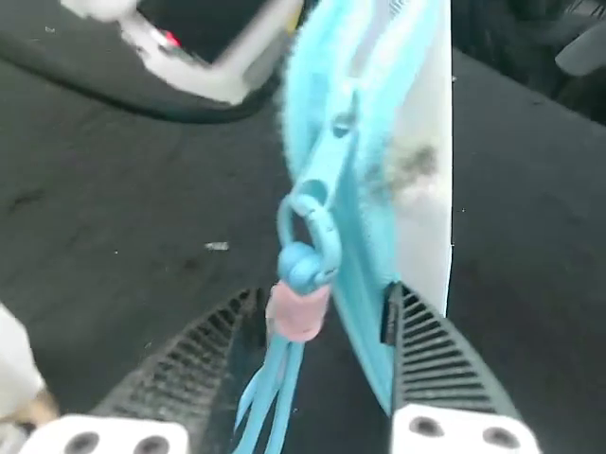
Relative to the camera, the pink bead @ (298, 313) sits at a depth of 12cm.
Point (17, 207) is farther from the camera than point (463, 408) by 22cm.
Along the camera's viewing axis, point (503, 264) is 29cm out.
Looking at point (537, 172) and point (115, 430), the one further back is point (537, 172).
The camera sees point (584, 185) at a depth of 33cm.
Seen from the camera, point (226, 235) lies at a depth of 29cm.
